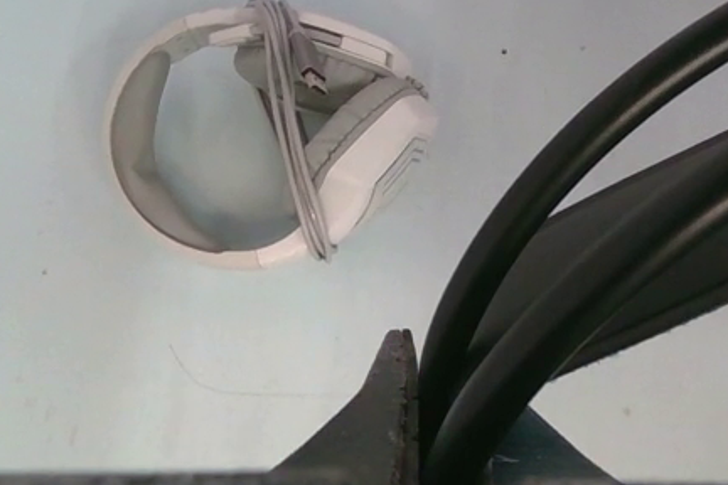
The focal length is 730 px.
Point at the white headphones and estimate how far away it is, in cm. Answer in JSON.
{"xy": [327, 69], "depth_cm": 44.7}
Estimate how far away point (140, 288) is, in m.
0.476
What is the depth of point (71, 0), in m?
0.524
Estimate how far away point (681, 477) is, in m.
0.513
